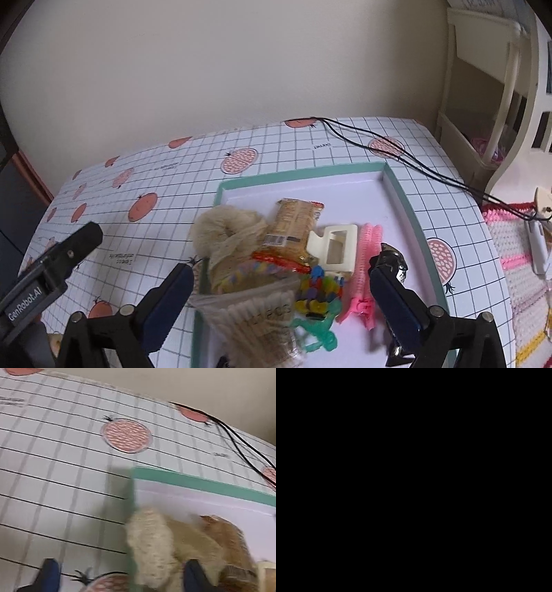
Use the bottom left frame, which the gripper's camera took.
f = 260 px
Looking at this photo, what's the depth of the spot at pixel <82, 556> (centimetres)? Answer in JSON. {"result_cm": 19.5}
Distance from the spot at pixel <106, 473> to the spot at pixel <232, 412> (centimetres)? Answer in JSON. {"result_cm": 32.4}
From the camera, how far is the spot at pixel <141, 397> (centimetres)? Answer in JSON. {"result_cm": 39.5}
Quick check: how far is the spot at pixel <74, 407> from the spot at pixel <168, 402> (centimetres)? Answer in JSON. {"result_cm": 16.8}
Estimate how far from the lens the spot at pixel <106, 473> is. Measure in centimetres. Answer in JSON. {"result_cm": 26.5}
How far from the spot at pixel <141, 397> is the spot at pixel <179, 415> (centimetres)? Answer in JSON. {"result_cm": 6.7}
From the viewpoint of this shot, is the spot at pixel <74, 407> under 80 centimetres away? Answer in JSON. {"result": true}
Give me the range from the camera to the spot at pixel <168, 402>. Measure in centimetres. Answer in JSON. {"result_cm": 41.7}
